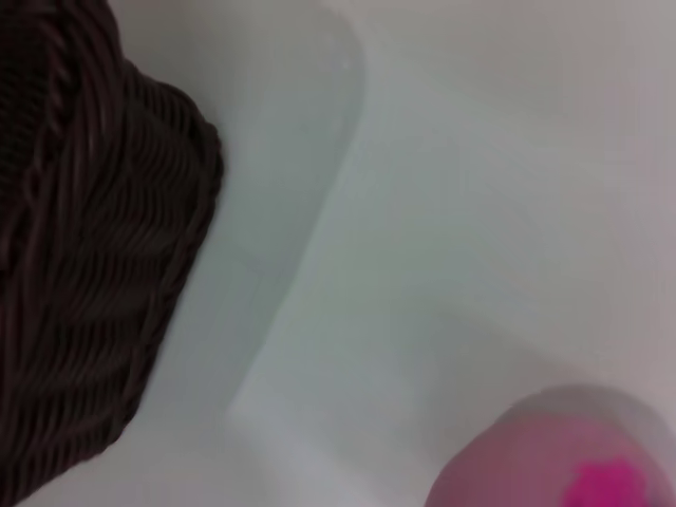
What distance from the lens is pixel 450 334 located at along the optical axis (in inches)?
9.22

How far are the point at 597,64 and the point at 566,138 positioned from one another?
1.08 inches

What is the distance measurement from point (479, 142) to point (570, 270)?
58 mm

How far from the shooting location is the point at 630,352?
211 millimetres

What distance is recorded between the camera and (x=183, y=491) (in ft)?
0.886

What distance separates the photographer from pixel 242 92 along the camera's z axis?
28.1cm

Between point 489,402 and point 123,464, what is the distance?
164 mm

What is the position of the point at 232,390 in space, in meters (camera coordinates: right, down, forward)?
(-0.047, 0.056, 0.267)

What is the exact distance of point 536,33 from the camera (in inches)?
9.24

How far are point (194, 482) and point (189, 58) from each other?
0.611 ft

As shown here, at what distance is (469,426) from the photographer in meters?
0.227

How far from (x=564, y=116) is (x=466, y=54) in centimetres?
4.5

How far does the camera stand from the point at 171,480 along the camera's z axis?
273 mm

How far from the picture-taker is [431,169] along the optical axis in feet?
0.802

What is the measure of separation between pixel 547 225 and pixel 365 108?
0.086m

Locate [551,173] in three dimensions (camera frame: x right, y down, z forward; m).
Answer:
(0.073, -0.029, 0.227)

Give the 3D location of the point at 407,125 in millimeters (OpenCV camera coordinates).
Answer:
(24, -51, 250)

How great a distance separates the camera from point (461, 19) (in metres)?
0.246
